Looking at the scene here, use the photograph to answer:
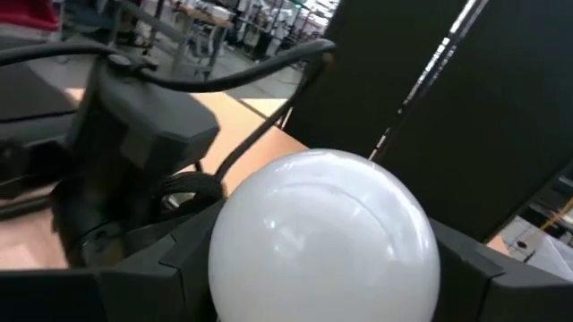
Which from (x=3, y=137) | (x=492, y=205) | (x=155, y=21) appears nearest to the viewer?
(x=3, y=137)

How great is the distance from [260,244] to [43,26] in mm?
3430

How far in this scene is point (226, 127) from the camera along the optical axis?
1092 mm

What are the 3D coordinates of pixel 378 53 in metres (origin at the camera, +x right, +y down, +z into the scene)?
(0.368, -0.445, 1.173)

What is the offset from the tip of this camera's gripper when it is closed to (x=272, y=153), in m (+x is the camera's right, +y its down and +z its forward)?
(-0.069, -0.052, 0.988)

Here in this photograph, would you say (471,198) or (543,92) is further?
(471,198)

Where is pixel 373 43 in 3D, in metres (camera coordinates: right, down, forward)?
(0.351, -0.488, 1.179)

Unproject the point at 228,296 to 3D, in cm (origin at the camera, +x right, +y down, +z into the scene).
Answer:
(-1.4, 3.1, 6.7)

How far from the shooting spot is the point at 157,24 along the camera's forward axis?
304.5 centimetres

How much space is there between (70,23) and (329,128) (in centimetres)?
298.0

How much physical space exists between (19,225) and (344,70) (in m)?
1.162

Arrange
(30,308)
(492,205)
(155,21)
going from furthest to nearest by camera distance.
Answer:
(155,21)
(492,205)
(30,308)

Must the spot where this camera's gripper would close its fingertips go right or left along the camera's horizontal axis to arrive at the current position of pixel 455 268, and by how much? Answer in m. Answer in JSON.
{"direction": "right", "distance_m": 0.031}

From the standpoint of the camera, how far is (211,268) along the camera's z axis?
72 millimetres

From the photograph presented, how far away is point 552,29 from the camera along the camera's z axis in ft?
2.866

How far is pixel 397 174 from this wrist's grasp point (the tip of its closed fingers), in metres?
1.170

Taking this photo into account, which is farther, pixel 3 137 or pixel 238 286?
pixel 3 137

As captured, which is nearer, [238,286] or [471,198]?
[238,286]

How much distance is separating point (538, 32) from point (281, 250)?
47.73 inches

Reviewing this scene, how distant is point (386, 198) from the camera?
0.075 meters

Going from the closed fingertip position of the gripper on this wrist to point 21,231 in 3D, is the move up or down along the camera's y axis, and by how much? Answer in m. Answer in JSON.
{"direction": "down", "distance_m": 0.090}

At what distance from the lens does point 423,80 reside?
1.093 metres

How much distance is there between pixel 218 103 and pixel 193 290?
1.270 meters

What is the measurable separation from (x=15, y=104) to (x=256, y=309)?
19.8 cm

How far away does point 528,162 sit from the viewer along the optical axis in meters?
0.961

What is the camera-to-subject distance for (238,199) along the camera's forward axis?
78 mm

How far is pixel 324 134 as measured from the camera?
4.413ft
